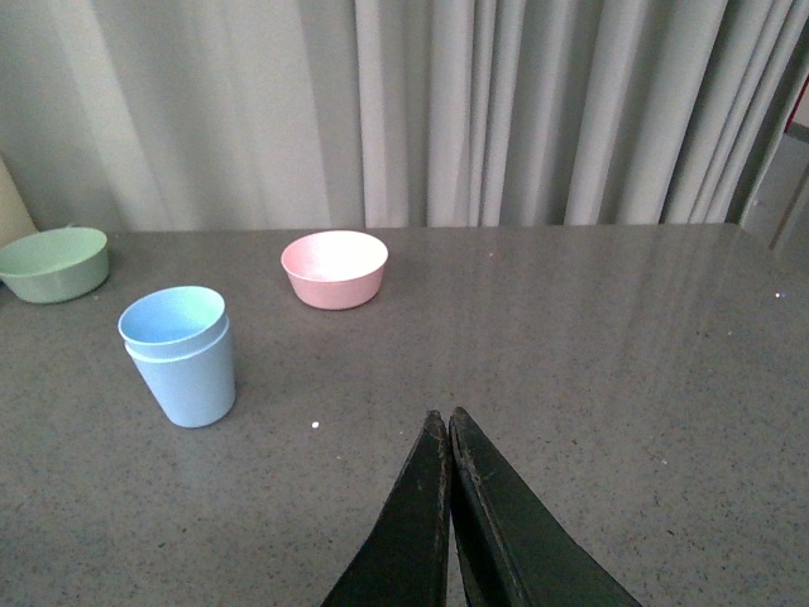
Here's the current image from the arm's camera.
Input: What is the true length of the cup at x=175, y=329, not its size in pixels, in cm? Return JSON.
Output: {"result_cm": 11.3}
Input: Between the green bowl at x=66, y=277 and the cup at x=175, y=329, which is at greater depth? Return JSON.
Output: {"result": "green bowl"}
